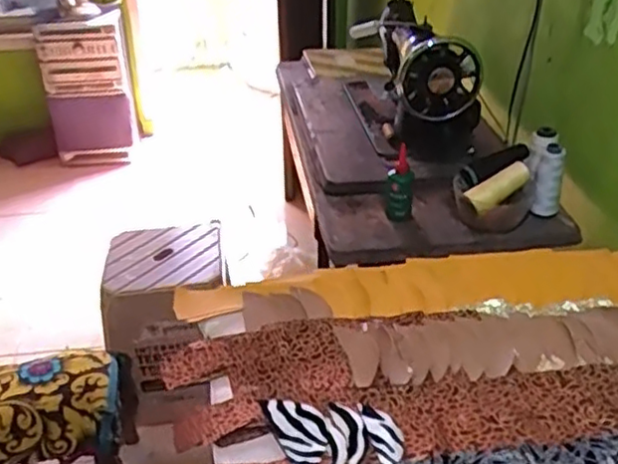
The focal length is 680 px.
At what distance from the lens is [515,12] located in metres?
1.367

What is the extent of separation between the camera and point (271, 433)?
0.705 m

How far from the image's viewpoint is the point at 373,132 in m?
1.304

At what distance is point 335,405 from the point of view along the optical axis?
73.6cm

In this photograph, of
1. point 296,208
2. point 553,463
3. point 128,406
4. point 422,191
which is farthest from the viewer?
point 296,208

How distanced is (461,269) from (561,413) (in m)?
0.266

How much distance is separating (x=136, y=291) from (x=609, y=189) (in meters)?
1.001

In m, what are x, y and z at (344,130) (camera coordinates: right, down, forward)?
(0.069, -0.194, 1.301)

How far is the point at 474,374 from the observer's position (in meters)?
0.770

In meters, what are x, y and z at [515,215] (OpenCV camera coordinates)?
(0.316, -0.025, 1.034)

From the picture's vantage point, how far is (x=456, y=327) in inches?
33.01

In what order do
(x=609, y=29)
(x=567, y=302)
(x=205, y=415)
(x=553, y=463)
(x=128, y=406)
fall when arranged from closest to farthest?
(x=553, y=463) → (x=205, y=415) → (x=567, y=302) → (x=609, y=29) → (x=128, y=406)

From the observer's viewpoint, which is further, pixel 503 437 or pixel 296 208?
pixel 296 208

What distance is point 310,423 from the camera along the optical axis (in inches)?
27.99

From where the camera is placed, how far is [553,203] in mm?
1080

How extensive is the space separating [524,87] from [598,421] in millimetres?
764

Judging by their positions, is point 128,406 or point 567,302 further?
point 128,406

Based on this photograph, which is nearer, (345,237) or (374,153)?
(345,237)

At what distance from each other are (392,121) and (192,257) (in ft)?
1.982

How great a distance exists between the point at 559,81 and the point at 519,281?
0.475m

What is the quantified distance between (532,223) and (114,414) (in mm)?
854

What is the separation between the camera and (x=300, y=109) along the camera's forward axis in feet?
4.866

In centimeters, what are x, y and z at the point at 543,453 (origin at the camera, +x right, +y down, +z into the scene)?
(23.1, 21.8, 66.3)
